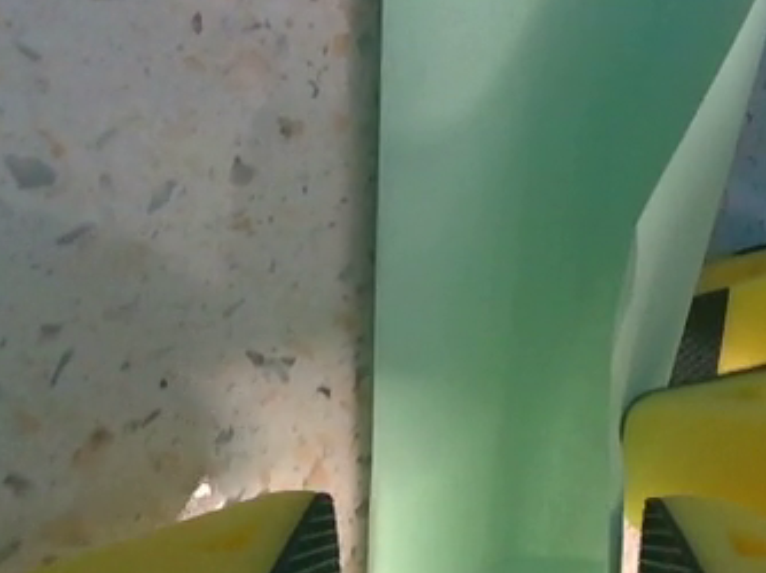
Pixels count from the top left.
- To aim the TCP right at the thin pale mint-green paper sheet at [572, 42], is that up or down in the image?
A. up
B. down
- A
- left or right of the jaws: the thin pale mint-green paper sheet at [572, 42]
A. right
B. left
- A
- How far forward, along the gripper's axis, is the thin pale mint-green paper sheet at [572, 42] from the tips of the jaws?
A. 3 cm
B. 11 cm
C. 6 cm
- C
